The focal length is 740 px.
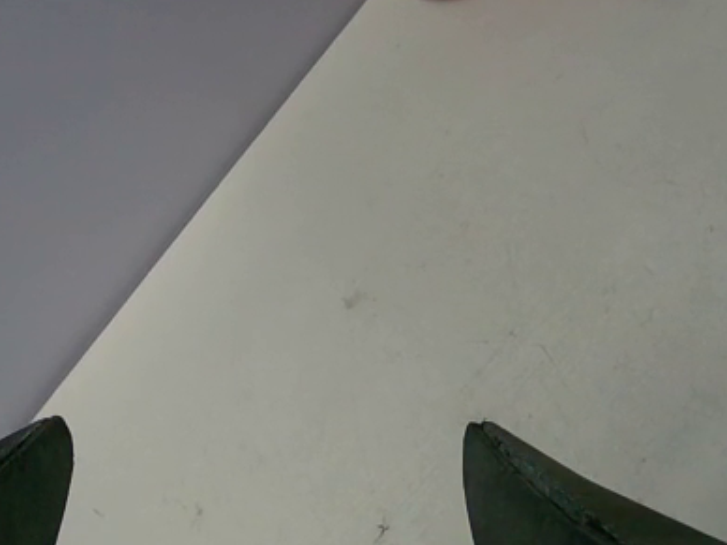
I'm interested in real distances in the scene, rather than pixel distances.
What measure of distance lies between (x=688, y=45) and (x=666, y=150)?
7.2 centimetres

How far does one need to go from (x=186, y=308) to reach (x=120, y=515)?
19.3 centimetres

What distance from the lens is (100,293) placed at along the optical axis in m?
0.728

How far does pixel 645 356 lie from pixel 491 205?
0.508 feet

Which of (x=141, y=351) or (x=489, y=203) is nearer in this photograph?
(x=489, y=203)

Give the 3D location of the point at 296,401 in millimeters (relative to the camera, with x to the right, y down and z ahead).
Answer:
(-48, 92, 519)

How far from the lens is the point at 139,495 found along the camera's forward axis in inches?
22.71

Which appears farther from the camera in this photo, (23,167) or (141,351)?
(141,351)

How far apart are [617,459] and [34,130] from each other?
0.528 m

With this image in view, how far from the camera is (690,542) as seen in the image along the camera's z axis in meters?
0.086

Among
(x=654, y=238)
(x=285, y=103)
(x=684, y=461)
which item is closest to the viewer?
(x=684, y=461)

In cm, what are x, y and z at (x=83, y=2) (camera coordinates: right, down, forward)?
(-22.8, -21.8, 60.0)

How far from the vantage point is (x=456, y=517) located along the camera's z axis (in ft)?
1.314

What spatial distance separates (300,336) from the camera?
54.9 centimetres

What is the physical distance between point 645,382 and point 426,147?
0.258 m

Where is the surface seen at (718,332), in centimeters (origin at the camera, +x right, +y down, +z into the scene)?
(17.0, 3.0, 36.8)

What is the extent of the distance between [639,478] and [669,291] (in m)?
0.099

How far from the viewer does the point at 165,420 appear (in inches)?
23.70

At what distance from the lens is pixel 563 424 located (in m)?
0.392

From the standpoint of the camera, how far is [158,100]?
669 mm

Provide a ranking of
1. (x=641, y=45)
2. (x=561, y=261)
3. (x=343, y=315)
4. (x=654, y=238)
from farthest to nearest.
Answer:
(x=343, y=315)
(x=641, y=45)
(x=561, y=261)
(x=654, y=238)

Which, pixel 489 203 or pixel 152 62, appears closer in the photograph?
pixel 489 203

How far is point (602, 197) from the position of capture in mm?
447
